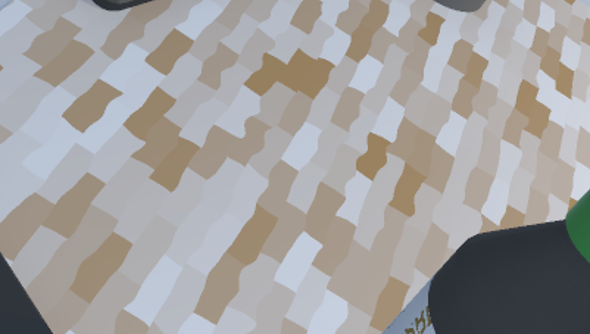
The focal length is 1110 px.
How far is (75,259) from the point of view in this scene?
42.4cm

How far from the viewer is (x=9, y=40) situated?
1.612 ft

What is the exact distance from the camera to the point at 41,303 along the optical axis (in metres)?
0.40

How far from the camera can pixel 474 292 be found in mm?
342

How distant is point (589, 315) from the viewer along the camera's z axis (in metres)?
0.33

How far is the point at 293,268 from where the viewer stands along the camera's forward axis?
1.574ft

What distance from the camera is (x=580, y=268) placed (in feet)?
1.08
